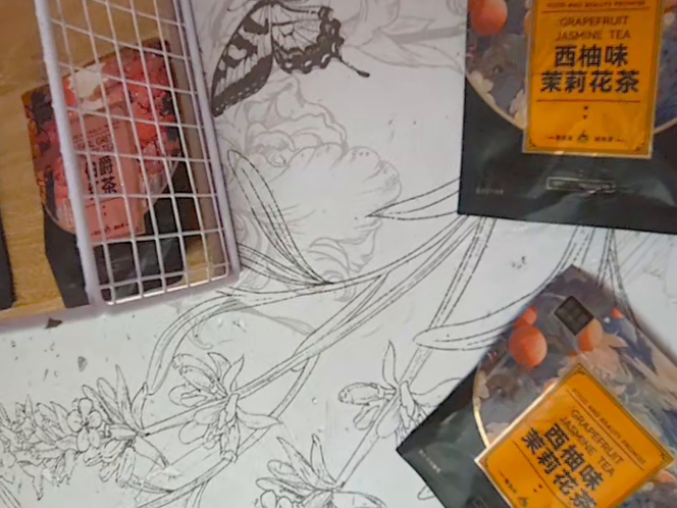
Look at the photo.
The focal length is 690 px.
Point (x=1, y=81) is at a depth of 29.7 cm.
The depth of point (x=532, y=391) is 23.4 cm.
The depth of point (x=586, y=42) is 21.5 cm.
The distance between the lens and point (x=371, y=218) is 25.3 cm.
